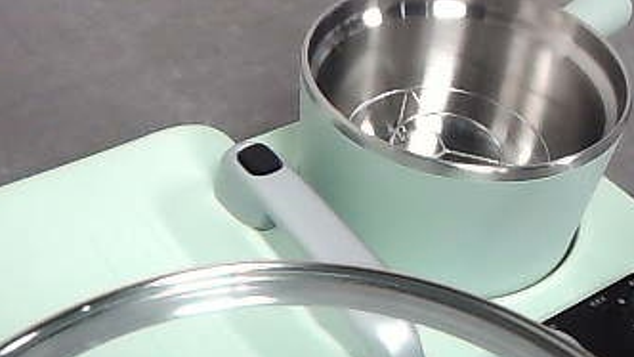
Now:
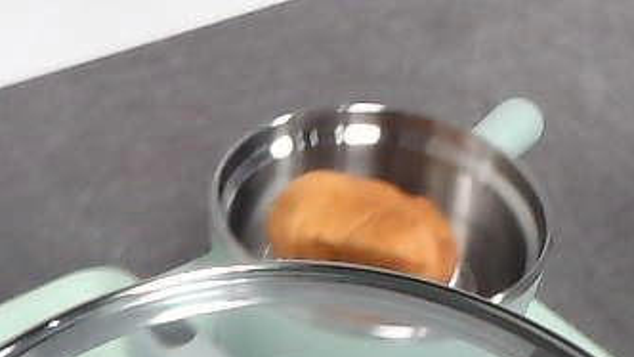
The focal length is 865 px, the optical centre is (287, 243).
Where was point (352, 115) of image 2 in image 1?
out of view
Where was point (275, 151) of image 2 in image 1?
[367, 19]
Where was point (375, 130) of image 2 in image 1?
[462, 5]
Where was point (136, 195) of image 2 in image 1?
[225, 72]
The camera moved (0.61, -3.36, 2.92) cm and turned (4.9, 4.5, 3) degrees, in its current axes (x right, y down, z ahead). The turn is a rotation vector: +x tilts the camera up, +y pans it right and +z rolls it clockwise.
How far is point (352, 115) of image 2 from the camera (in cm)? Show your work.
In image 1: out of view, so can't triangulate
Depth by eye ≈ 46.1 cm
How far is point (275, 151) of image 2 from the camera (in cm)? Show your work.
In image 1: (367, 19)
Lens distortion: small
Corrected for the turn = (367, 19) rotated by (-4.9, -4.5, -3) degrees = (288, 95)
Disparity in y = 95 − 151 = -56 px
Pixels from centre = 95 − 243 = -148 px
Depth = (focal length × move down − pixels from centre × move ahead) / disparity = (865 × (-3.36) − (-148) × 2.92) / (-56) = (-2906.4 − (-432.16)) / (-56) = -2474.24 / (-56) = 44.2 cm
